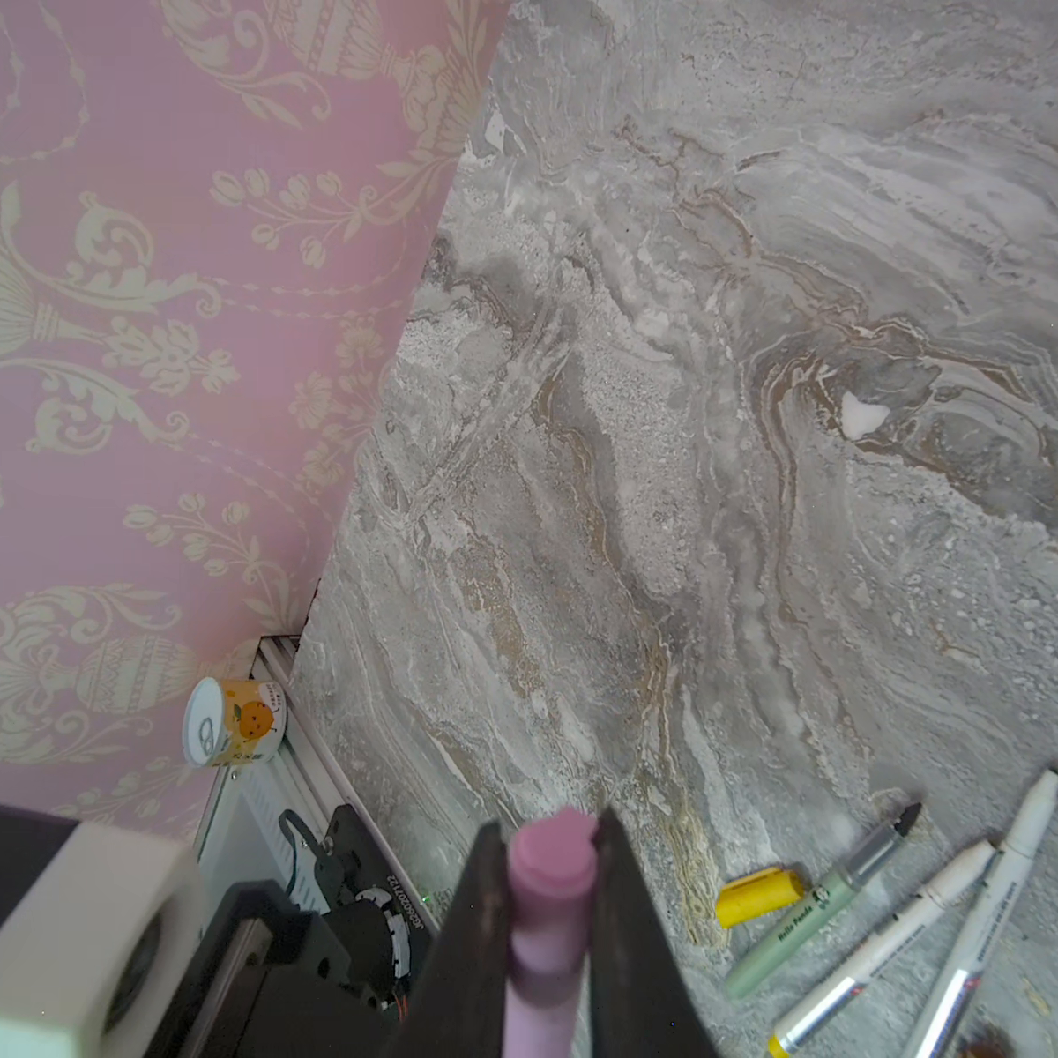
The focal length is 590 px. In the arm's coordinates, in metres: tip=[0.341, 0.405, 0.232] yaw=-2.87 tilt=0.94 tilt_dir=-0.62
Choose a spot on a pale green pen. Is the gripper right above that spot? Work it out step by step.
Pale green pen: at (830, 897)
Where the gripper would land: (864, 728)
Offset right in the image ≈ -0.018 m
Offset up in the image ≈ -0.064 m
Image right, in the arm's axes = (cos(yaw), sin(yaw)) = (cos(-2.87), sin(-2.87)) = (-0.963, -0.268)
Image up, in the arm's axes = (-sin(yaw), cos(yaw)) = (0.268, -0.963)
Move = offset right × image right + offset up × image up = -0.018 × (-0.963, -0.268) + (-0.064) × (0.268, -0.963) = (0.000, 0.066) m
Target = tip + move = (0.341, 0.405) + (0.000, 0.066) = (0.341, 0.471) m
Distance to move = √(0.000² + 0.066²) = 0.066 m
Lined up (within 0.02 m)? 0.066 ≥ 0.02, so no
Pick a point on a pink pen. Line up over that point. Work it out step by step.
Pink pen: at (553, 853)
Where the gripper would land: (864, 728)
Offset right in the image ≈ 0.009 m, after correcting for the viewing angle (in raw pixels, the point is left of the landing spot)
Offset up in the image ≈ 0.003 m
Image right, in the arm's axes = (cos(yaw), sin(yaw)) = (cos(-2.87), sin(-2.87)) = (-0.963, -0.268)
Image up, in the arm's axes = (-sin(yaw), cos(yaw)) = (0.268, -0.963)
Move = offset right × image right + offset up × image up = 0.009 × (-0.963, -0.268) + 0.003 × (0.268, -0.963) = (-0.008, -0.005) m
Target = tip + move = (0.341, 0.405) + (-0.008, -0.005) = (0.333, 0.400) m
Distance to move = √((-0.008)² + (-0.005)²) = 0.009 m
Already lined up (within 0.02 m)? 0.009 < 0.02, so yes
